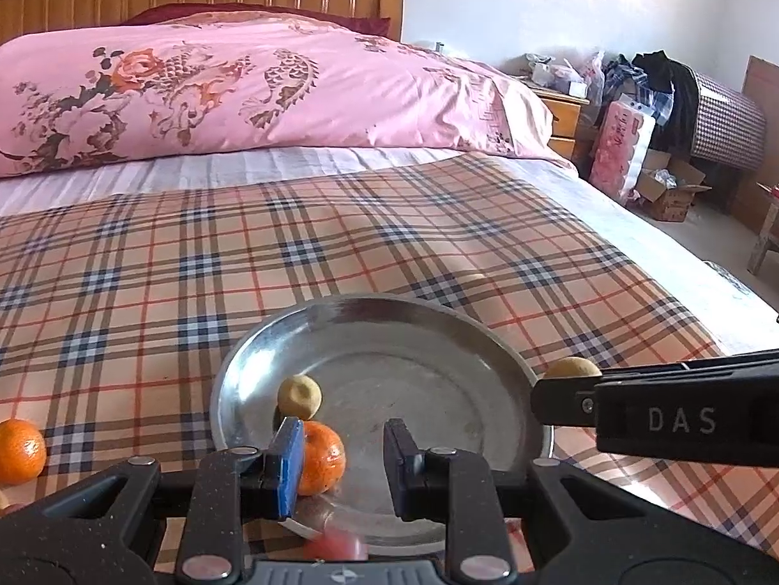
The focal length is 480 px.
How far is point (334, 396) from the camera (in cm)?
32.0
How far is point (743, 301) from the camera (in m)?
0.55
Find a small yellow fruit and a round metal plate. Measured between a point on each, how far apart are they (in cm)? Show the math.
Small yellow fruit: pixel (298, 399), depth ≈ 28.6 cm
Round metal plate: pixel (383, 358), depth ≈ 35.3 cm
Offset across the image ≈ 5.9 cm
Depth offset = 35.3 - 28.6 = 6.7 cm
Straight-line distance = sqrt(offset across the image^2 + depth offset^2) = sqrt(5.9^2 + 6.7^2) = 8.9 cm
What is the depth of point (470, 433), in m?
0.30
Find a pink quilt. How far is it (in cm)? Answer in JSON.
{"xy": [245, 78], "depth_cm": 76.4}
